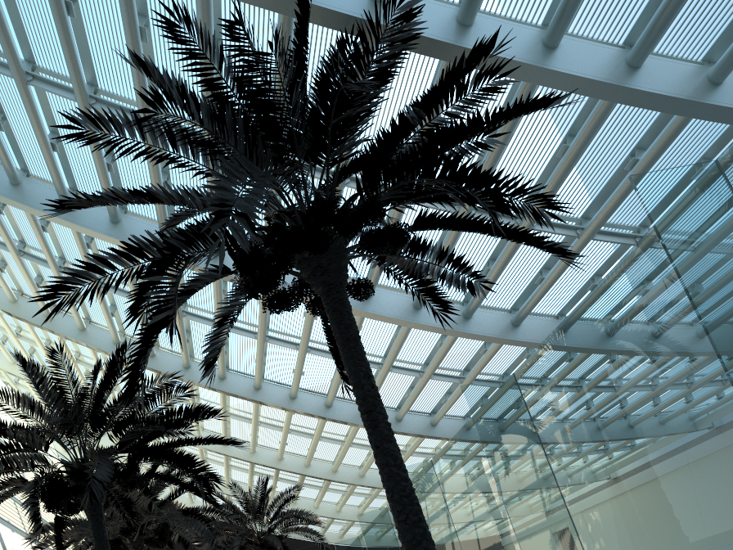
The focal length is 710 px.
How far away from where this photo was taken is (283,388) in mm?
18559

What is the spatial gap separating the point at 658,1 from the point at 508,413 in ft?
15.9

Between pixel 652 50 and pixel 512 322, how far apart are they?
6035 mm

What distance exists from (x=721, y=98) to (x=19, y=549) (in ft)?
53.6

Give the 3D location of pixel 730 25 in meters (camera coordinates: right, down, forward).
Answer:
(3.88, -2.61, 8.24)

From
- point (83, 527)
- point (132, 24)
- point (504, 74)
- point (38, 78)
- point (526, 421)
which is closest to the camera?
point (526, 421)

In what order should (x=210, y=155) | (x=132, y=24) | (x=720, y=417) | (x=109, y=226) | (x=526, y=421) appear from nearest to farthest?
1. (x=720, y=417)
2. (x=526, y=421)
3. (x=210, y=155)
4. (x=132, y=24)
5. (x=109, y=226)

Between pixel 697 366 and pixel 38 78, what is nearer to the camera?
pixel 697 366

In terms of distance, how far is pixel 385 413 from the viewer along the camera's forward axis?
6384 millimetres

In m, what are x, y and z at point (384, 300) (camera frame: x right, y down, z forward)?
(0.34, 0.49, 13.36)

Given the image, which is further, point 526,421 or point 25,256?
point 25,256

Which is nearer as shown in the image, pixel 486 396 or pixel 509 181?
pixel 486 396

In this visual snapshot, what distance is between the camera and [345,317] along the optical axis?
6766 millimetres

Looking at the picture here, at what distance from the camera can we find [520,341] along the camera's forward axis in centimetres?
1345

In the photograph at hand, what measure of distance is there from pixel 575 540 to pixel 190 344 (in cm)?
1390

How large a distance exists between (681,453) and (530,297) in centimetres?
860

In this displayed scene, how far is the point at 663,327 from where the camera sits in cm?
429

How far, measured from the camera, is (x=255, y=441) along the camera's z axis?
2252cm

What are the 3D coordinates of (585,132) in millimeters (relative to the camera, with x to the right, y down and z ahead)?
(2680, -1703, 9210)

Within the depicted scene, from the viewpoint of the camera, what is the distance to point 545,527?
5.54 m

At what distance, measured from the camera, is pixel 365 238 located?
682 cm

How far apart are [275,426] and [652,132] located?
14678 millimetres

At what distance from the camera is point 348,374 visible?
657cm
